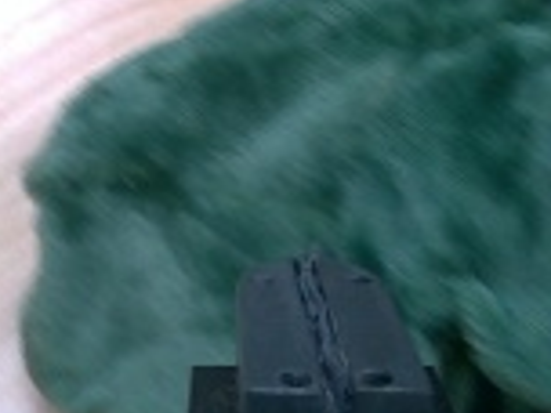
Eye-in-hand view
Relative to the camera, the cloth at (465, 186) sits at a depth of 186 millimetres.
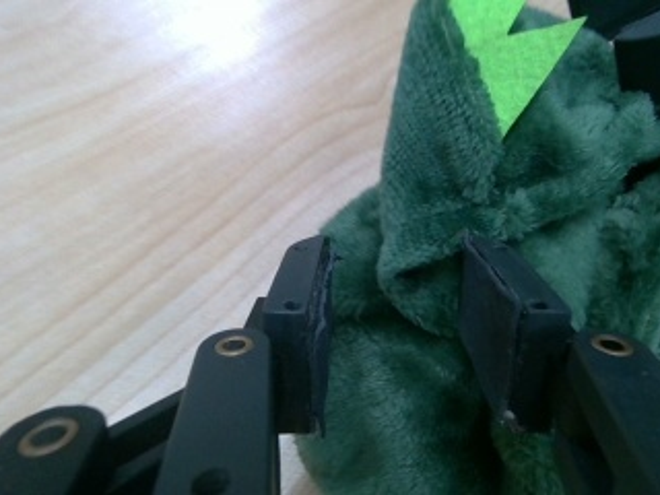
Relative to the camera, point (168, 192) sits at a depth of 185 millimetres.
